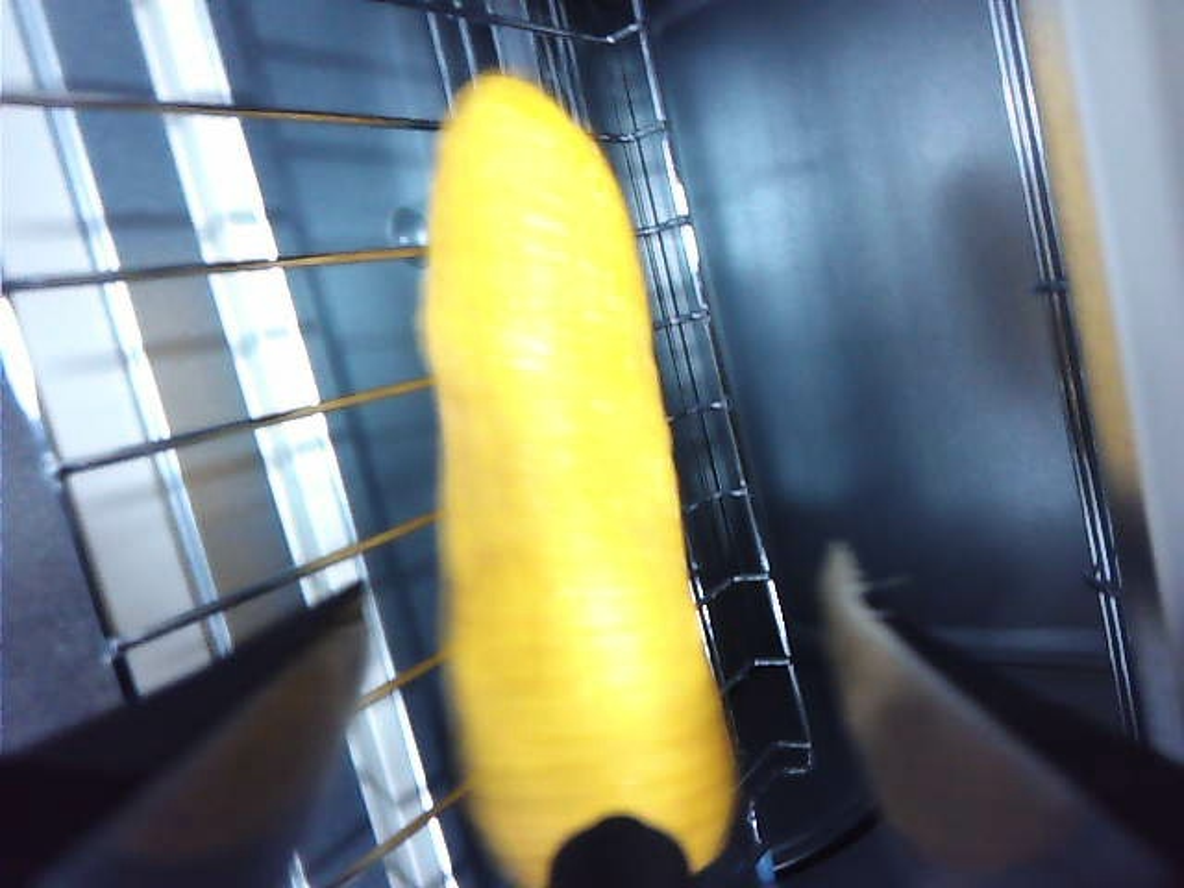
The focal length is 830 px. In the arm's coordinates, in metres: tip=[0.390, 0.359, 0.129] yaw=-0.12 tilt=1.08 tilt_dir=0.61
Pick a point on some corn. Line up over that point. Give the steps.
Corn: at (565, 557)
Where the gripper would land: (606, 602)
Error right in the picture ≈ -0.014 m
Error up in the picture ≈ 0.005 m
Picture right, in the arm's axes = (cos(yaw), sin(yaw)) = (cos(-0.12), sin(-0.12)) = (0.993, -0.120)
Picture up, in the arm's axes = (-sin(yaw), cos(yaw)) = (0.120, 0.993)
Move = error right · picture right + error up · picture up = -0.014 · (0.993, -0.120) + 0.005 · (0.120, 0.993) = (-0.013, 0.007) m
Goal = tip + move = (0.390, 0.359) + (-0.013, 0.007) = (0.377, 0.366) m
Distance to move = √((-0.013)² + 0.007²) = 0.015 m
Already lined up (within 0.02 m)? 0.015 < 0.02, so yes
